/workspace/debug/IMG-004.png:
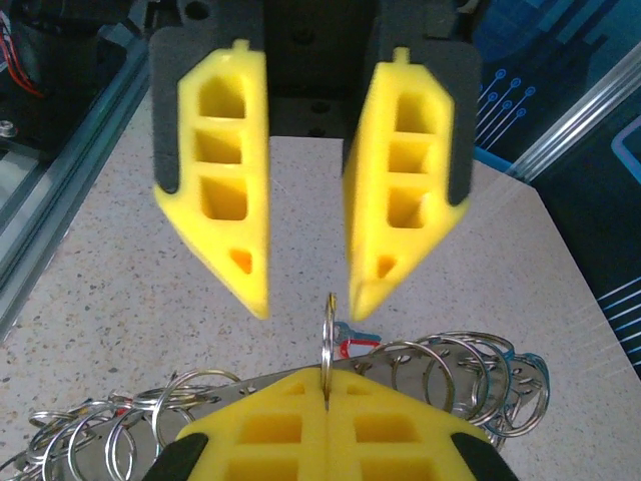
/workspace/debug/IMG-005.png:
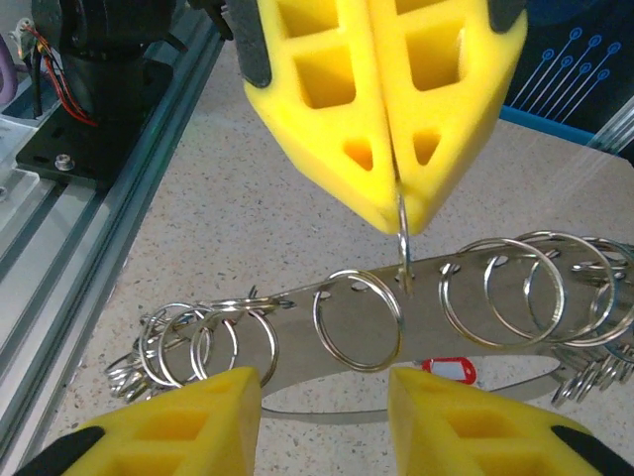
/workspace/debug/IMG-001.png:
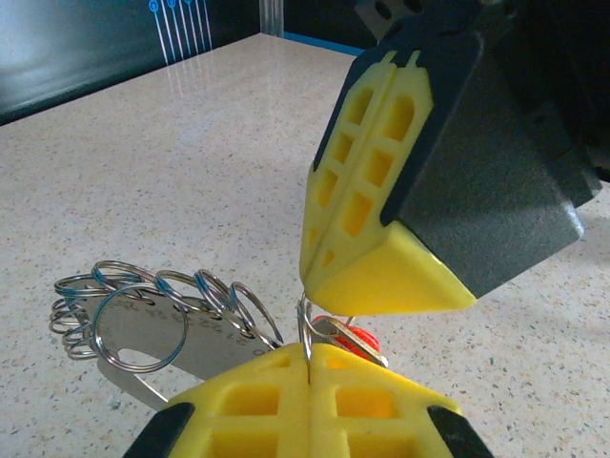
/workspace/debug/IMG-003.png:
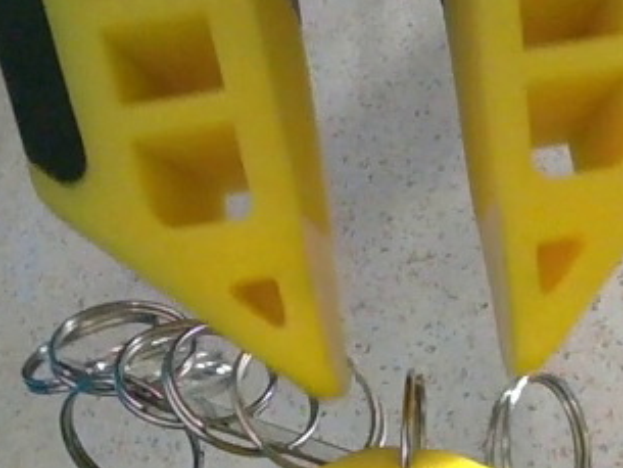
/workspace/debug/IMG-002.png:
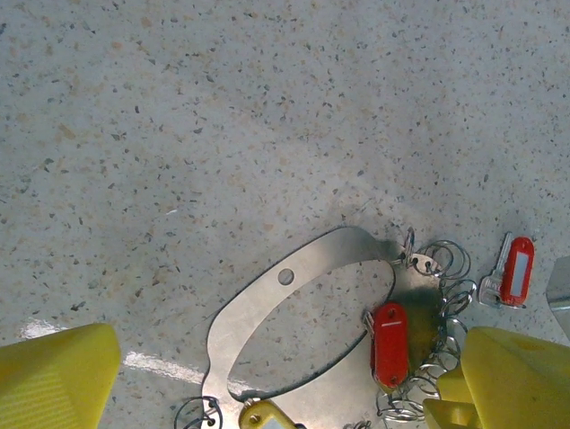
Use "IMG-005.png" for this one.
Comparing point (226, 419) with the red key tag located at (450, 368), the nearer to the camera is point (226, 419).
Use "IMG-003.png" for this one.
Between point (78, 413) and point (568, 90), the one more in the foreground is point (568, 90).
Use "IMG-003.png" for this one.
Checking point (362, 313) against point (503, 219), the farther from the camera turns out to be point (362, 313).
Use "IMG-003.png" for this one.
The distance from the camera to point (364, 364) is 33 cm.
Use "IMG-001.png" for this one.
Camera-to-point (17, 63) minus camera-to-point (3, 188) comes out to 10 cm.
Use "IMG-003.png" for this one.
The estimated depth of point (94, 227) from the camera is 8 cm.
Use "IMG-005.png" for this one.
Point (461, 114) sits 7 cm from the camera.
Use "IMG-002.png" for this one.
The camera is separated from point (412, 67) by 21 cm.
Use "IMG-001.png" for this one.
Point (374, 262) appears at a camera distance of 8 cm.
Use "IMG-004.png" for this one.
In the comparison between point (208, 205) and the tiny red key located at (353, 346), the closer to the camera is point (208, 205).
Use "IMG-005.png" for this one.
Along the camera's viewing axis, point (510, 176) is 52 cm out.
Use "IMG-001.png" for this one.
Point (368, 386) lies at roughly 7 cm from the camera.
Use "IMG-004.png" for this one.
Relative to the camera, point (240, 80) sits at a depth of 9 cm.
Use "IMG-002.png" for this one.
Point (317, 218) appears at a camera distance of 19 cm.
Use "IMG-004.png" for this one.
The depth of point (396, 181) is 9 cm.
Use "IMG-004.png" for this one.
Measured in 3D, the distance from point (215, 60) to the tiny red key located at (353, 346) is 29 cm.
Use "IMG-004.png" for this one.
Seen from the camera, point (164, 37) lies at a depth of 9 cm.
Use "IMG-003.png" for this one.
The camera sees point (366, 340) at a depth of 33 cm.
